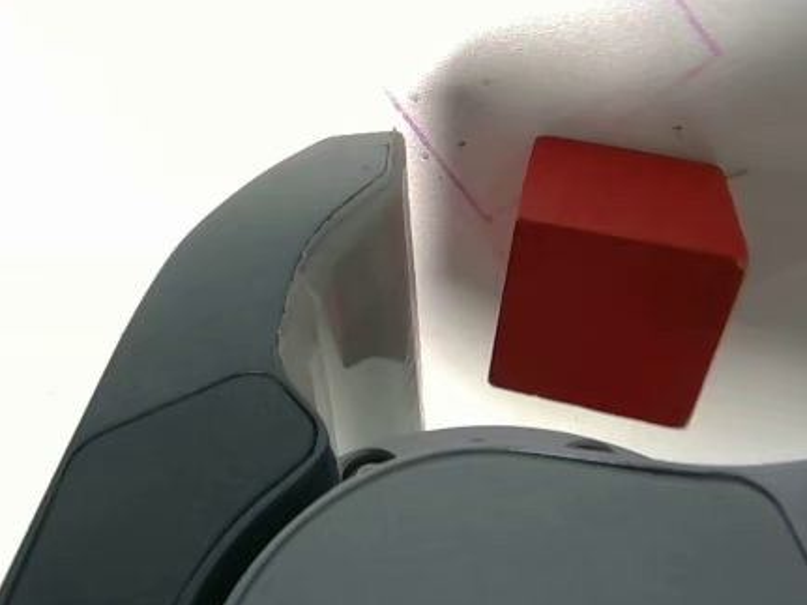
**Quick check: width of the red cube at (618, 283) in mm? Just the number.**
39

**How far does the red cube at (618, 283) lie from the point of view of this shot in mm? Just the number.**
131

